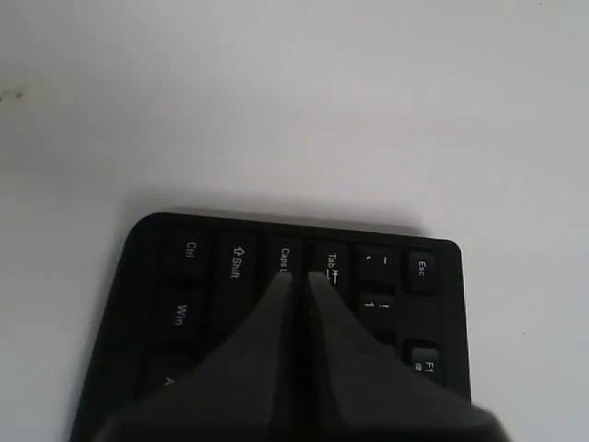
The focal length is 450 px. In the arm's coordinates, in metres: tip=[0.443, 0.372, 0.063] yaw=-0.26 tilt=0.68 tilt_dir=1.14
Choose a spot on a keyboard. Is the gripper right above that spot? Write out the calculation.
Keyboard: at (193, 275)
Spot straight below the gripper: (269, 336)
Error right in the image ≈ -0.033 m
Error up in the image ≈ 0.021 m
Image right, in the arm's axes = (cos(yaw), sin(yaw)) = (cos(-0.26), sin(-0.26)) = (0.966, -0.257)
Image up, in the arm's axes = (-sin(yaw), cos(yaw)) = (0.257, 0.966)
Move = error right * image right + error up * image up = -0.033 * (0.966, -0.257) + 0.021 * (0.257, 0.966) = (-0.026, 0.029) m
Goal = tip + move = (0.443, 0.372) + (-0.026, 0.029) = (0.417, 0.401) m
Length of the move = sqrt((-0.026)^2 + 0.029^2) = 0.039 m
Lined up (within 0.02 m)? 0.039 >= 0.02, so no
